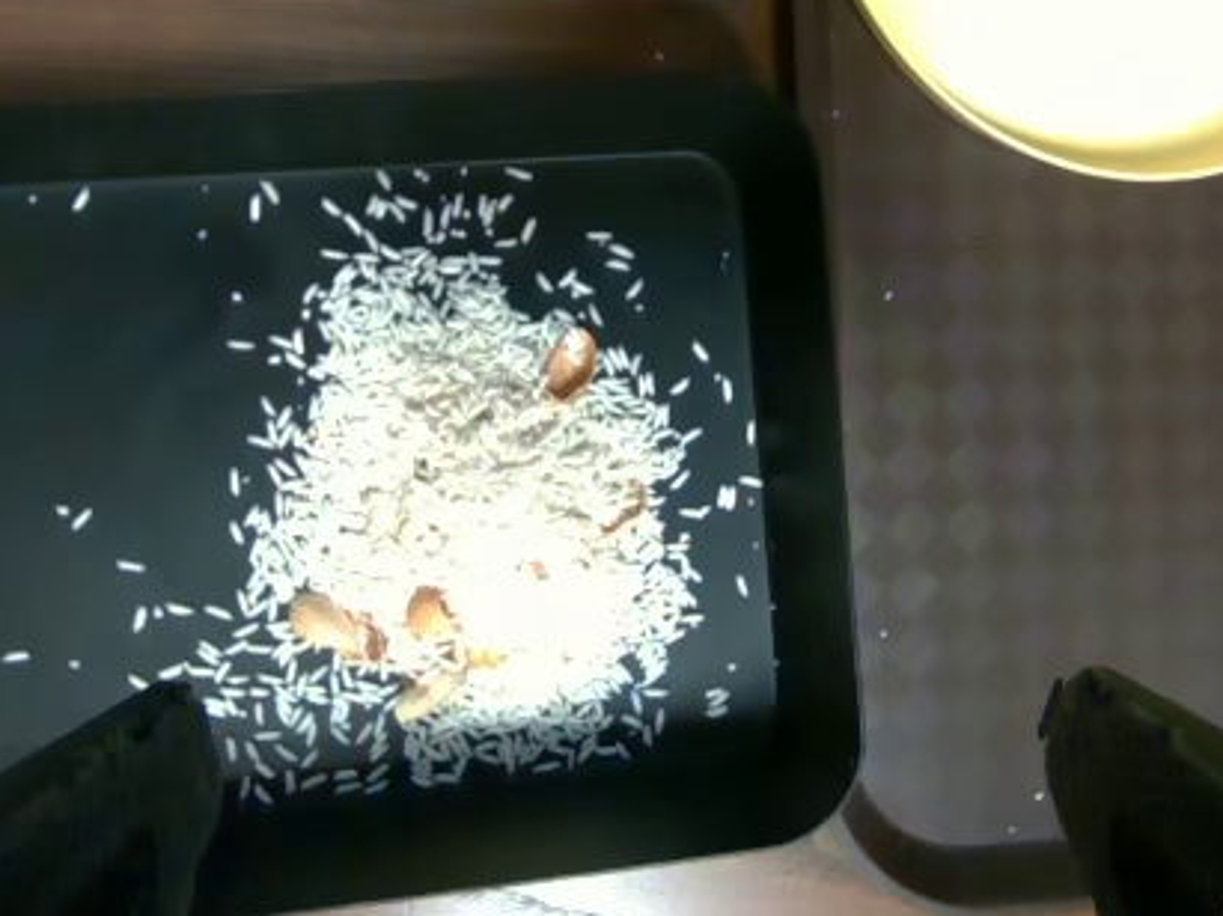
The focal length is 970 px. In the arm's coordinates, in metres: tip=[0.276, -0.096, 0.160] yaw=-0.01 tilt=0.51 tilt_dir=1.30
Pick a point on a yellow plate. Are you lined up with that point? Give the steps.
Yellow plate: pixel (1135, 1)
Spot straight below the gripper: (529, 534)
Error right in the picture ≈ 0.175 m
Error up in the picture ≈ 0.156 m
Picture right, in the arm's axes = (cos(yaw), sin(yaw)) = (cos(-0.01), sin(-0.01)) = (1.000, -0.010)
Picture up, in the arm's axes = (-sin(yaw), cos(yaw)) = (0.010, 1.000)
Move = error right × picture right + error up × picture up = 0.175 × (1.000, -0.010) + 0.156 × (0.010, 1.000) = (0.177, 0.154) m
New position = tip + move = (0.276, -0.096) + (0.177, 0.154) = (0.453, 0.058) m
Distance to move = √(0.177² + 0.154²) = 0.235 m
Lined up (within 0.02 m)? 0.235 ≥ 0.02, so no
